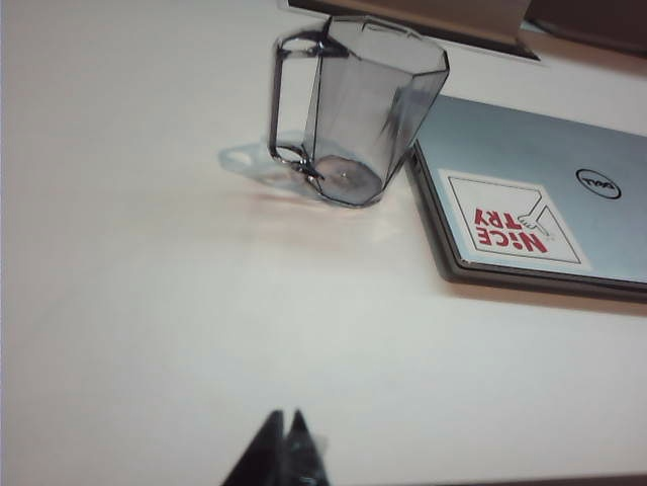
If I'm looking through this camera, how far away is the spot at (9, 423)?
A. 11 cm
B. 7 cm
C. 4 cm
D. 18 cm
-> D
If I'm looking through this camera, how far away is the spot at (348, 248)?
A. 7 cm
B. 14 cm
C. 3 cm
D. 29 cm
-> D
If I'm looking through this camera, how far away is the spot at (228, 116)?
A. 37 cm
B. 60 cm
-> A
